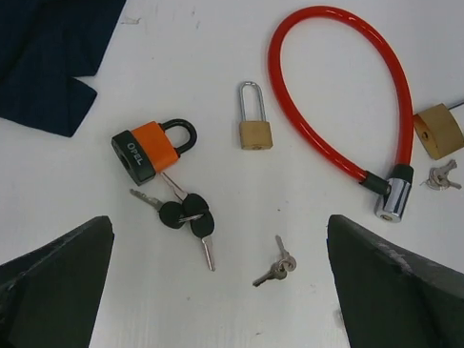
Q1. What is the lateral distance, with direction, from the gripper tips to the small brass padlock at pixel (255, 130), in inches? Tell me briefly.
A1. Maybe 1.3 inches to the right.

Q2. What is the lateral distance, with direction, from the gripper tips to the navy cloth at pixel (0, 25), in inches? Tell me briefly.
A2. Maybe 7.0 inches to the left.

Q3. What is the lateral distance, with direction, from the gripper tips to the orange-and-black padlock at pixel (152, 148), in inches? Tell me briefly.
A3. Maybe 2.2 inches to the left.

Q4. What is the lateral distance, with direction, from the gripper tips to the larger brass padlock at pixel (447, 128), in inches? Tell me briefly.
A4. Maybe 10.0 inches to the right.

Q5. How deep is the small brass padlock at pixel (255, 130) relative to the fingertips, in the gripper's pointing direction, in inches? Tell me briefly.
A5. Roughly 7.1 inches ahead of the tips.

